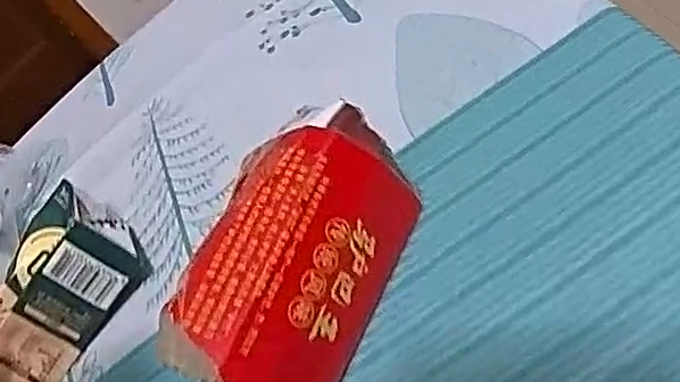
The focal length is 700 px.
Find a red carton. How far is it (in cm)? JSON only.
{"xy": [265, 316], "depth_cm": 19.3}
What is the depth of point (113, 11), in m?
1.616
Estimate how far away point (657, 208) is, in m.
0.203
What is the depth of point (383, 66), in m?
0.286
